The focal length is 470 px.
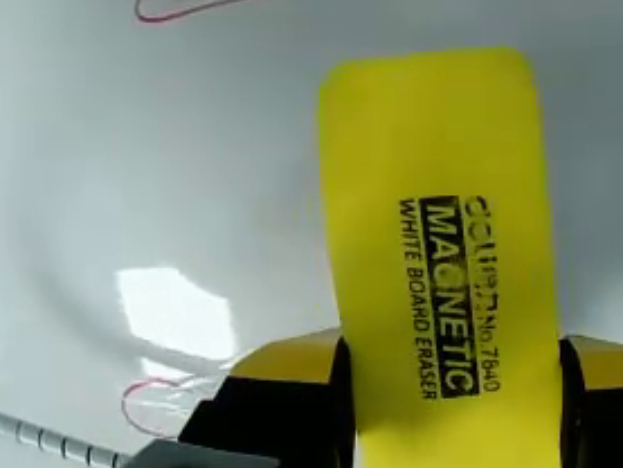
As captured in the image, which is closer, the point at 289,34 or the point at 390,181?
the point at 390,181

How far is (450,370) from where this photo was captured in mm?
94

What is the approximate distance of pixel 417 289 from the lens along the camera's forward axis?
0.095 m

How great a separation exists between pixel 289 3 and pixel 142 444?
0.184m

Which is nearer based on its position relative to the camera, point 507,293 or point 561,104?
point 507,293

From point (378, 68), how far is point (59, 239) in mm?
150

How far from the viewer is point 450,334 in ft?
0.306

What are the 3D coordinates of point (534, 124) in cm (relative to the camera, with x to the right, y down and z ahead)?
(4.4, -2.1, 8.6)

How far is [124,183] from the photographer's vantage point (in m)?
0.167

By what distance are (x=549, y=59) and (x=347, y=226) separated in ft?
0.322

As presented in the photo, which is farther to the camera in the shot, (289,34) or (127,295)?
(127,295)

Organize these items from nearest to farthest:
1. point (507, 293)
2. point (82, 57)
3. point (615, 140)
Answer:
1. point (507, 293)
2. point (615, 140)
3. point (82, 57)

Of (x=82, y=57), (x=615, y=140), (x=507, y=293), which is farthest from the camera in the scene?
(x=82, y=57)

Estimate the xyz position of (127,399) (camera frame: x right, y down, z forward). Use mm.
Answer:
(-80, 70, 180)

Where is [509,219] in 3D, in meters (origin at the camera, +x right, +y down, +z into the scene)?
(0.039, -0.002, 0.089)

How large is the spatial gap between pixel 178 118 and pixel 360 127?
3.48 inches

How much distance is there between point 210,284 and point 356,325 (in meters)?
0.080

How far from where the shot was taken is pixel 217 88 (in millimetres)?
157

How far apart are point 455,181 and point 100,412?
18.1cm

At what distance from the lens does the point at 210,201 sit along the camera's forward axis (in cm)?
16.2

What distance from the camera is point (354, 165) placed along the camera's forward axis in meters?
0.098

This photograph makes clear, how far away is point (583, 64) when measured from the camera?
13.4 centimetres

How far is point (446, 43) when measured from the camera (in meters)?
0.142
